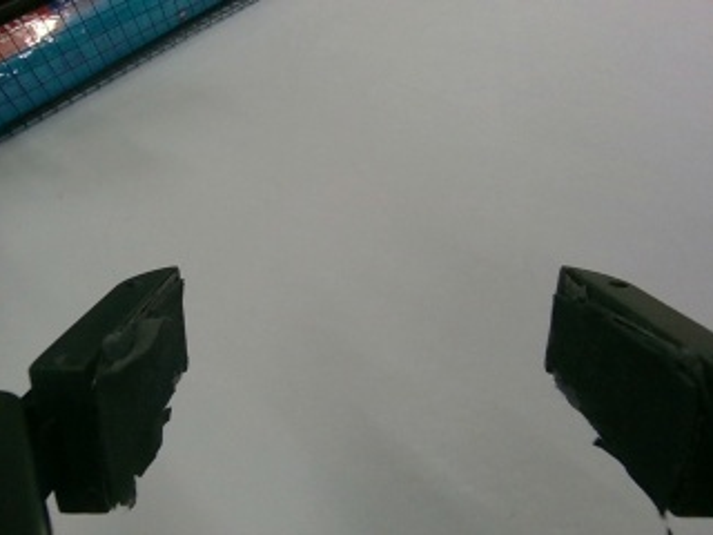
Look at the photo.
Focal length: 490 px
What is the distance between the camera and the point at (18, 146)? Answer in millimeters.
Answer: 342 millimeters
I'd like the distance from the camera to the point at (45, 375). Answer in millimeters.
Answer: 60 millimeters
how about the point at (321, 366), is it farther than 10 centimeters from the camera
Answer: yes
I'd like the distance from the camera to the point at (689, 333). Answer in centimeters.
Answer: 7.3 centimeters
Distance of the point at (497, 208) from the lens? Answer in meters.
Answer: 0.240 meters
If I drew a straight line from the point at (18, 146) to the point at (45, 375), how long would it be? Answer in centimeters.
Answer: 36.7 centimeters
